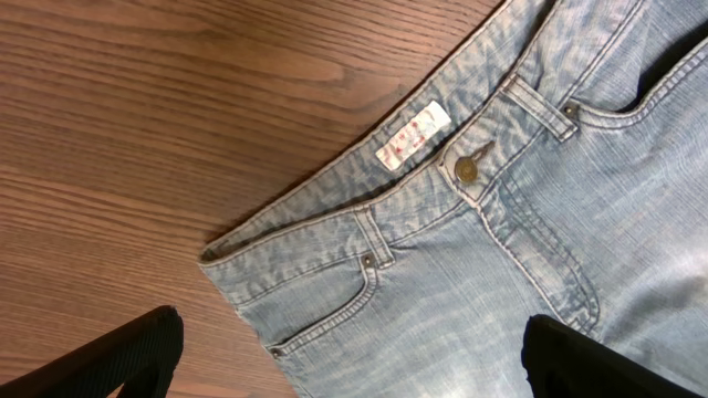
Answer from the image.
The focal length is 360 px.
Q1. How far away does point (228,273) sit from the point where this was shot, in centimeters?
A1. Somewhere near 27.3 cm.

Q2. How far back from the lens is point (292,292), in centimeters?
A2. Somewhere near 28.1 cm.

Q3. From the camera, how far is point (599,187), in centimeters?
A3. Point (599,187) sits about 25.8 cm away.

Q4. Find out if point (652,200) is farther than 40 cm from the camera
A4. No.

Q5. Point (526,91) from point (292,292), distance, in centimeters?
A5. My estimate is 22.0 cm.

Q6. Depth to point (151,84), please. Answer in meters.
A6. Point (151,84) sits about 0.223 m away.

